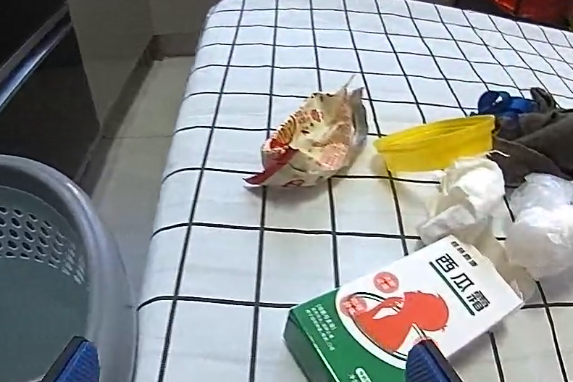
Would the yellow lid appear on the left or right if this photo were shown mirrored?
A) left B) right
A) left
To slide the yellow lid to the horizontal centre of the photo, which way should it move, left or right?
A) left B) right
A) left
